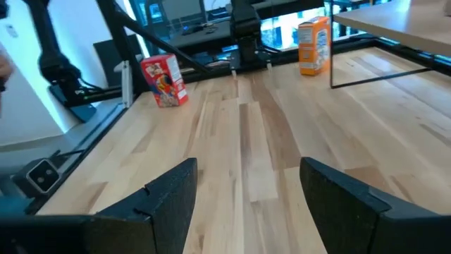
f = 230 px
[INFO] approx. length of the red box at (158, 65): 12.8 centimeters
[INFO] object length the orange box at (313, 29): 13.1 centimeters
[INFO] width of the red box at (158, 65): 8.1 centimeters
[INFO] camera depth of the red box at (158, 65): 54.5 centimeters
